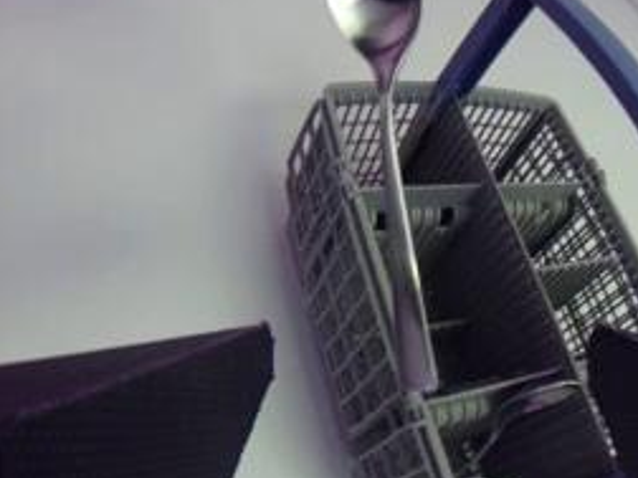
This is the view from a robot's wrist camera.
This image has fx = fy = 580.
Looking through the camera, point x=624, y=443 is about 3.3 inches away.
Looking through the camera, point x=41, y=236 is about 12.9 inches away.
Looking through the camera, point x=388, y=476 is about 9.4 inches away.
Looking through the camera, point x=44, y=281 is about 12.3 inches away.
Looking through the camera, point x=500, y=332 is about 10.6 inches away.
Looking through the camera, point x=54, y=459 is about 2.0 inches away.
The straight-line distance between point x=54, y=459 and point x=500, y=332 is 9.8 inches.
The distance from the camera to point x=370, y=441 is 10.4 inches.
